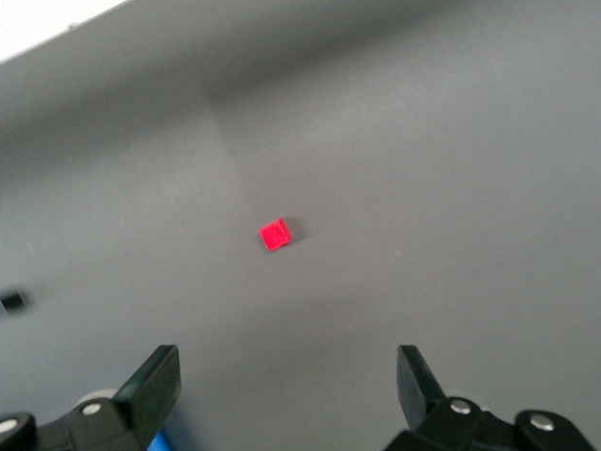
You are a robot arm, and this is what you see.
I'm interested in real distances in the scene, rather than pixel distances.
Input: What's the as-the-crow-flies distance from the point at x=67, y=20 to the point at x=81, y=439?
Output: 0.685 metres
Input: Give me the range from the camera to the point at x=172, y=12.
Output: 0.563 metres
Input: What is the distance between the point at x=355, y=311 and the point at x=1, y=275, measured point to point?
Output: 0.626 metres
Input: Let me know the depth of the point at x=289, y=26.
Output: 0.549 metres
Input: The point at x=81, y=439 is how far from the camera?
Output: 0.092 metres
